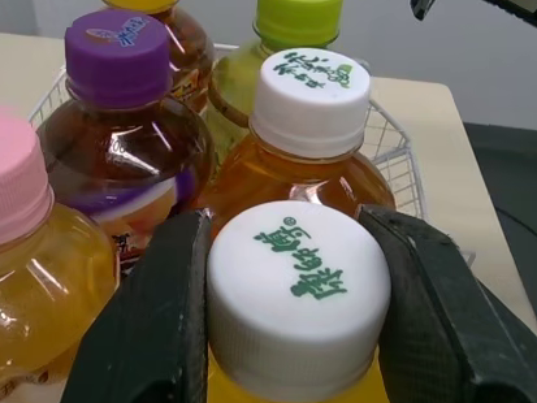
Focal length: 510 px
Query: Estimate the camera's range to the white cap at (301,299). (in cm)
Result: 7.7
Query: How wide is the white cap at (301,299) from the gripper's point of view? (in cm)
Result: 2.8
